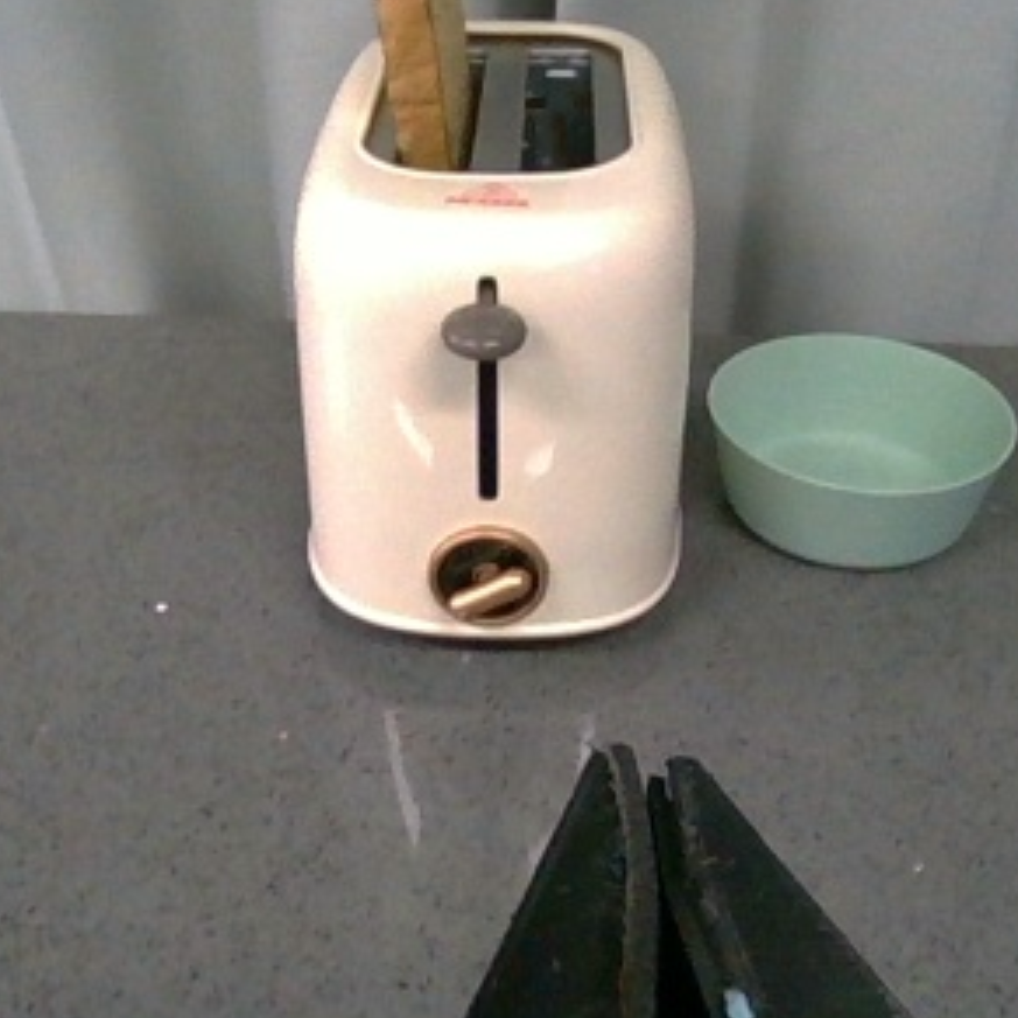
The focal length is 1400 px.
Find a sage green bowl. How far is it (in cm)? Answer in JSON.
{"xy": [858, 449], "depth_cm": 60.5}
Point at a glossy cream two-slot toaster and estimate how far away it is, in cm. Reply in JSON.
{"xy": [495, 351], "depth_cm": 39.2}
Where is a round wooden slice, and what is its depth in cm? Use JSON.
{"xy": [414, 12], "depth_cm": 44.8}
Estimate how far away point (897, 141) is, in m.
0.64
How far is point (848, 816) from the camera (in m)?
0.43
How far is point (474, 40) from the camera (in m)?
0.58
